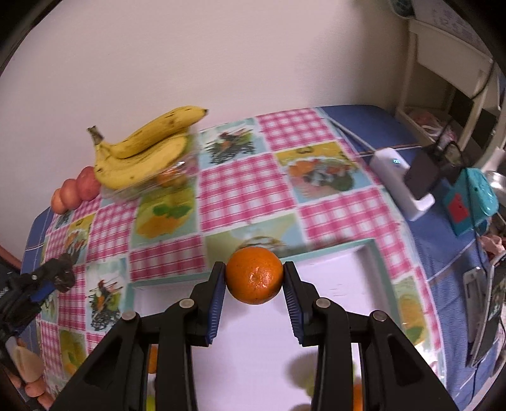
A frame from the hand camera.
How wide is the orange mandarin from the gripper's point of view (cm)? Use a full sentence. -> Side to side, the width of the orange mandarin is about 3.3 centimetres.
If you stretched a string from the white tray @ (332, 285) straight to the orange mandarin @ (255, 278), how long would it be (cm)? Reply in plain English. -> Straight-line distance, the white tray to the orange mandarin: 12.4 centimetres.
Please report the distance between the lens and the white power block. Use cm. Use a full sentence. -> The estimated depth of the white power block from the camera is 20.8 centimetres.
